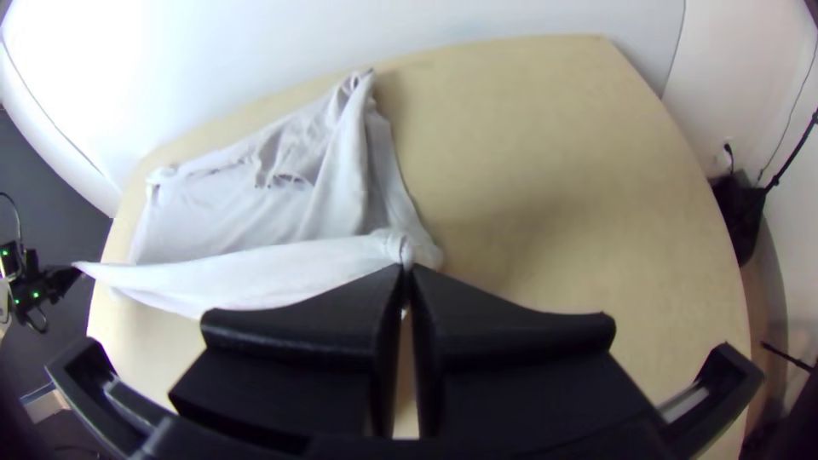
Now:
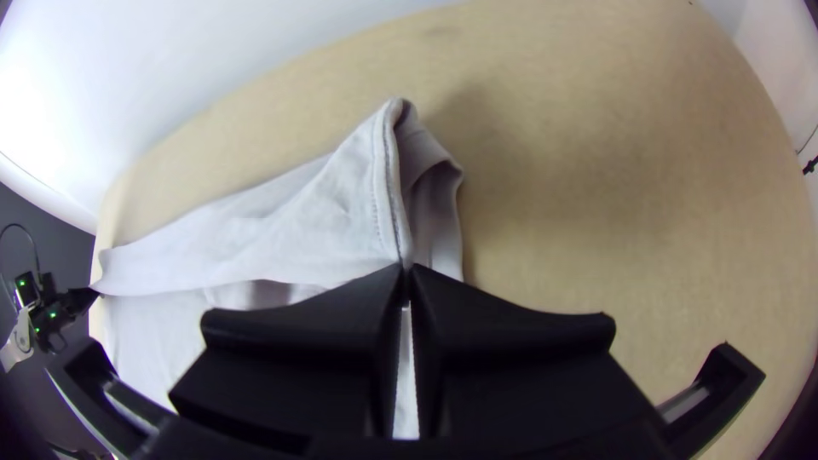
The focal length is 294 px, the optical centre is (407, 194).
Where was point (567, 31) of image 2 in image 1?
[493, 62]
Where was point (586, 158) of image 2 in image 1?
[485, 117]
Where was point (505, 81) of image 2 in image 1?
[452, 87]
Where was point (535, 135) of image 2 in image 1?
[461, 108]
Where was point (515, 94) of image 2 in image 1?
[455, 93]
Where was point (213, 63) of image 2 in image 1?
[278, 68]
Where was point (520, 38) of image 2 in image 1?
[465, 67]
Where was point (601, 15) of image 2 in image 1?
[519, 53]
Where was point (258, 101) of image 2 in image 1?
[311, 95]
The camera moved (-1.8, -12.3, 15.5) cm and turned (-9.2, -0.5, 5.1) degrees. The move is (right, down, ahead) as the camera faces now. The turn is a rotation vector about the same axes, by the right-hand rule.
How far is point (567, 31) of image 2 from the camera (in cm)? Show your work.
In image 1: (493, 62)
Lens distortion: too large to triangulate
Depth by eye ~ 17.3 cm
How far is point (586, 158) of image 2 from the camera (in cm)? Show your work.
In image 1: (485, 117)
Lens distortion: too large to triangulate
Depth by eye ~ 13.8 cm
